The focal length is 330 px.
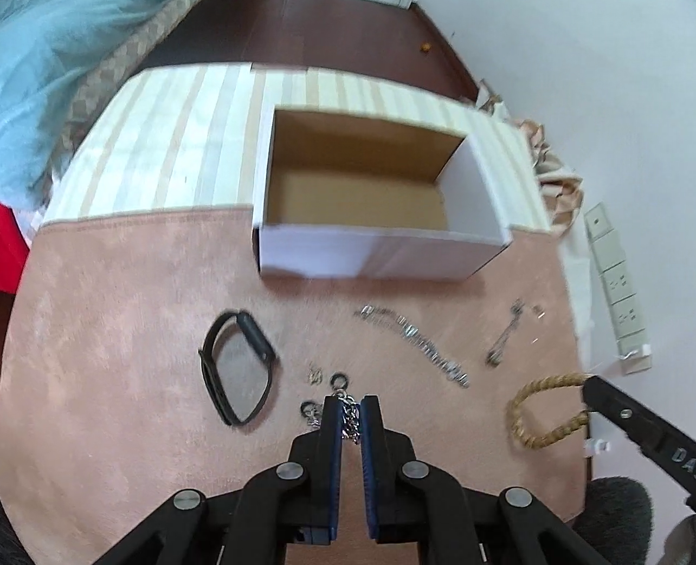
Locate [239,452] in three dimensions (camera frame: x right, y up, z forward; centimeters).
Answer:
(-7.4, -11.4, 19.6)

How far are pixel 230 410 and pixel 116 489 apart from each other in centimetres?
11.3

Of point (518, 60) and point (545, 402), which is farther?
point (518, 60)

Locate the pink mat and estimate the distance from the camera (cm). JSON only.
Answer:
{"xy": [101, 357], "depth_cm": 19.6}

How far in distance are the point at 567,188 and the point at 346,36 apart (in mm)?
1282

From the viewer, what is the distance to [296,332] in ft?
0.788

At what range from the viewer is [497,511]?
0.056 metres

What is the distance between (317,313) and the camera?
0.819 ft

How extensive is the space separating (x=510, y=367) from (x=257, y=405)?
0.219 m

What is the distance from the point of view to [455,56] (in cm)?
135.2

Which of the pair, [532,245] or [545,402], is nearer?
[545,402]

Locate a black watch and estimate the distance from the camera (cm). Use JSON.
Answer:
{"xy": [237, 368], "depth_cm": 22.0}

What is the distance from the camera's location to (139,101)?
0.307m

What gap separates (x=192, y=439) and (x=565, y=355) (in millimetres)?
352

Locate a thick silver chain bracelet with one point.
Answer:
(348, 421)

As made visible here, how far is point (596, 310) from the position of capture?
2.308ft

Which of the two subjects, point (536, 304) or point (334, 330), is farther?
point (536, 304)

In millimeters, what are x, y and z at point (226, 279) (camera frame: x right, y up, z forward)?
(-93, 3, 244)

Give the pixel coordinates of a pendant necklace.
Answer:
(505, 336)

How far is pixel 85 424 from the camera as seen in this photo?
0.565 feet

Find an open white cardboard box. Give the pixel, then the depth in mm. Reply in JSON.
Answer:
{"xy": [373, 254], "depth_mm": 233}

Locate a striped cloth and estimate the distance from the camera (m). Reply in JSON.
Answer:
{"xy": [173, 140], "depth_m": 0.290}

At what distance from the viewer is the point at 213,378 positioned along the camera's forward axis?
19.8 cm
